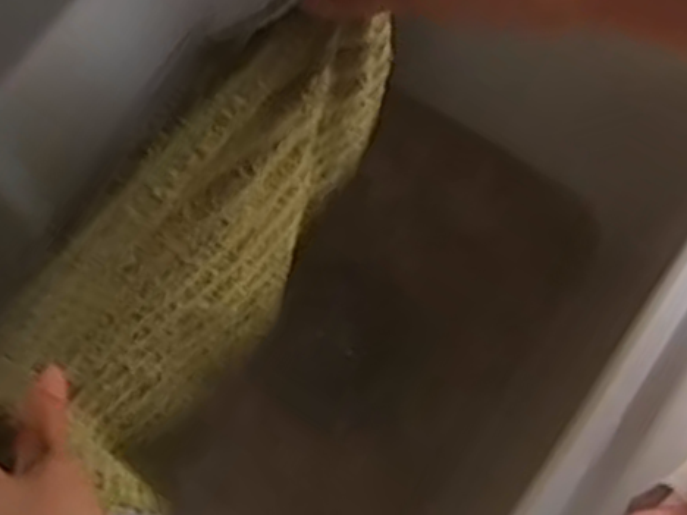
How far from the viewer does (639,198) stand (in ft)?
2.144

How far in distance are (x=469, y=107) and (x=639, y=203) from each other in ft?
0.411

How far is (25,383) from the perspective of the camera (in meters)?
0.355

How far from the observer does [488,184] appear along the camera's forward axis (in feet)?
2.183

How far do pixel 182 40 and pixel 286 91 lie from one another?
174 mm

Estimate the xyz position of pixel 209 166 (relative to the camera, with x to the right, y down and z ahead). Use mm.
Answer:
(-50, -34, 380)

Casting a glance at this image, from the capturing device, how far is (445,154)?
671 mm

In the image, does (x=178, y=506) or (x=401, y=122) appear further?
(x=401, y=122)

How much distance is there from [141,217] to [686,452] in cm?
23.6

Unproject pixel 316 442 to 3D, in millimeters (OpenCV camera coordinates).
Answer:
(-16, 111, 622)

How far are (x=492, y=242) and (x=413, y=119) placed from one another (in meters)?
0.100

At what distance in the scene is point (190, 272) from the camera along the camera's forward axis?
419 mm

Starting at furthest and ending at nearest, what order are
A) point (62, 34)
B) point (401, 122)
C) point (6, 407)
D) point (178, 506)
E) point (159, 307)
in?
point (401, 122) > point (178, 506) > point (62, 34) > point (159, 307) > point (6, 407)

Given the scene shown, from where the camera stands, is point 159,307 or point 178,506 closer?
point 159,307

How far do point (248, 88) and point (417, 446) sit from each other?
307mm

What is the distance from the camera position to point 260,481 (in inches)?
24.24

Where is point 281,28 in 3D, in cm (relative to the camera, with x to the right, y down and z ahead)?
(-2.3, -8.6, 38.2)

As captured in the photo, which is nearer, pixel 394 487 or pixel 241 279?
pixel 241 279

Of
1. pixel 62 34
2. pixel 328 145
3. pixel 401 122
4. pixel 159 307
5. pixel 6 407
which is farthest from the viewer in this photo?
pixel 401 122

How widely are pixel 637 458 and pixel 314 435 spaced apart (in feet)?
0.794

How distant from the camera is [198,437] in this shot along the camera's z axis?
61.7 cm

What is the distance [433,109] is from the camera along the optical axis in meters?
0.679

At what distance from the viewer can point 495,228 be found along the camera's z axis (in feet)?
2.142
